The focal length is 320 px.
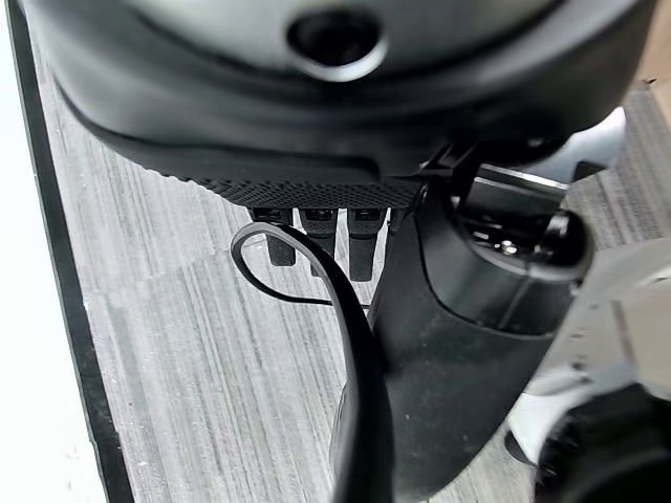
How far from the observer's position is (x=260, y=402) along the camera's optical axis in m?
0.603

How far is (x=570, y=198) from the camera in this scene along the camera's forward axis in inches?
22.19

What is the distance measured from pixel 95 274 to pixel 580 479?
0.840 m

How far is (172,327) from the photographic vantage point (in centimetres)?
64.1

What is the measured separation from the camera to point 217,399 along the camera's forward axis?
61.5 cm

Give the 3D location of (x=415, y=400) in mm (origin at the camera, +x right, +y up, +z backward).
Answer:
(15, -32, -74)

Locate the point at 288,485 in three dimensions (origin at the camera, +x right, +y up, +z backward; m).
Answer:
(-0.113, -0.405, -0.582)

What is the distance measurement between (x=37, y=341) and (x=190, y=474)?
14.22 inches

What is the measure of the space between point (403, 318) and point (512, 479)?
0.636m

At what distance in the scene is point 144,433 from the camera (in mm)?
628

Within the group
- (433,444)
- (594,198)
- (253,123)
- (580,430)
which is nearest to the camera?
(253,123)

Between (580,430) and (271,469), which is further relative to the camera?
(271,469)

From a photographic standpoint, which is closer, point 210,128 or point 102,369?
point 210,128

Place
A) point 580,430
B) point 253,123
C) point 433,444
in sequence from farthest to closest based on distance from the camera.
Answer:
point 580,430 → point 433,444 → point 253,123

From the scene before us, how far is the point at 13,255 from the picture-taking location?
0.548m

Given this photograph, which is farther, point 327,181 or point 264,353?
point 264,353

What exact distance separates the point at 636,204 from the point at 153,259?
3.002 ft

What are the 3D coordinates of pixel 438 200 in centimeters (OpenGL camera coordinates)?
(1.7, 1.2, -6.1)

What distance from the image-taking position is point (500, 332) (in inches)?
2.39

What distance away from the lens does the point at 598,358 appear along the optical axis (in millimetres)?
225

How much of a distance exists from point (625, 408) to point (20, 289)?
2.652 feet

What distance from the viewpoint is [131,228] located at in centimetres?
67.4

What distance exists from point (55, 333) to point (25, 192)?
276 mm
